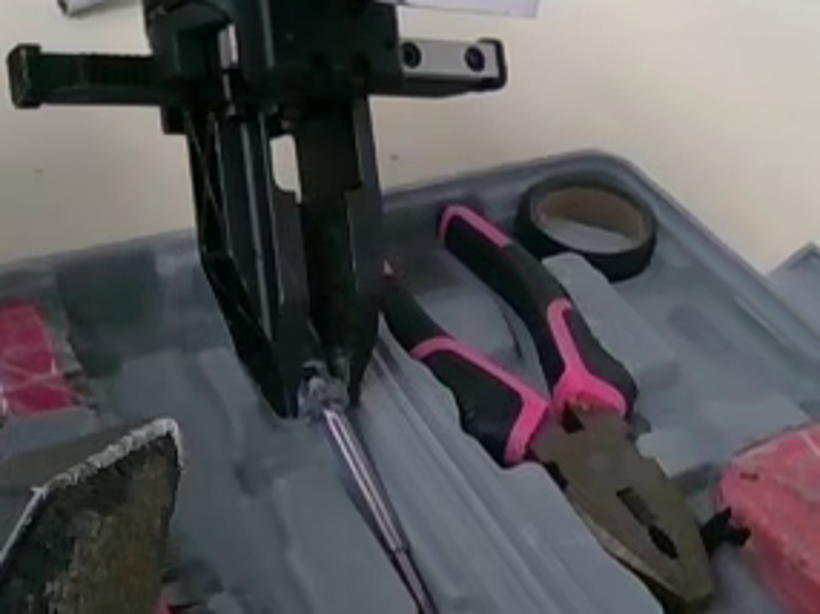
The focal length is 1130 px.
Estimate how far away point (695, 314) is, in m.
0.33
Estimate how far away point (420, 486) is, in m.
0.26
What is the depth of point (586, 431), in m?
0.28
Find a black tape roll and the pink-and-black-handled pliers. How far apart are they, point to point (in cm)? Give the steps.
Black tape roll: at (586, 216), depth ≈ 35.4 cm
Pink-and-black-handled pliers: at (574, 431), depth ≈ 27.8 cm
Offset in the image plane ≈ 6.6 cm
Depth offset = 35.4 - 27.8 = 7.6 cm
Distance = sqrt(offset in the image plane^2 + depth offset^2) = sqrt(6.6^2 + 7.6^2) = 10.1 cm
